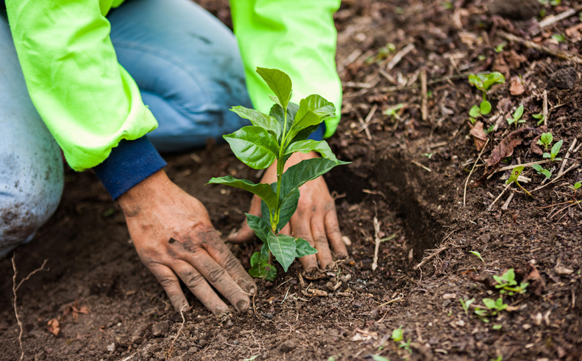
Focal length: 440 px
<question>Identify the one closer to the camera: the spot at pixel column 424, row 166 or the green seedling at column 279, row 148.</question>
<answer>green seedling at column 279, row 148</answer>
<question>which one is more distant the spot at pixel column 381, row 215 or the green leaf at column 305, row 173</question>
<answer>spot at pixel column 381, row 215</answer>
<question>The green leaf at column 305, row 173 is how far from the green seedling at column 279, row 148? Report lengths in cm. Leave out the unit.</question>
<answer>4.1</answer>
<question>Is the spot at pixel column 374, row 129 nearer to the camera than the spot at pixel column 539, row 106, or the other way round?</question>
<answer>spot at pixel column 539, row 106</answer>
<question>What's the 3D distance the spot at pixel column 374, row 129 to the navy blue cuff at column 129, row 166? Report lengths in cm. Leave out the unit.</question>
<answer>37.5</answer>
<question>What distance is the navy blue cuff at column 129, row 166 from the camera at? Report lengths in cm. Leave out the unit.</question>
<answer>54.6</answer>
